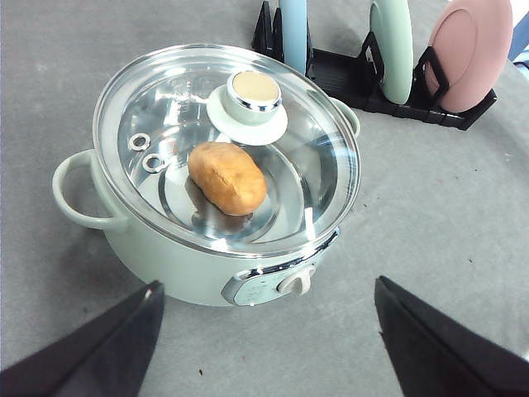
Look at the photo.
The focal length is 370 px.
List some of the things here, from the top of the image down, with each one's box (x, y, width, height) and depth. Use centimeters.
- pink plate: [425, 0, 87, 112]; 56.1 cm
- green plate: [369, 0, 44, 104]; 53.1 cm
- black dish rack: [251, 1, 247, 129]; 67.6 cm
- glass lid: [93, 45, 267, 213]; 37.8 cm
- brown bread roll: [188, 142, 79, 74]; 36.8 cm

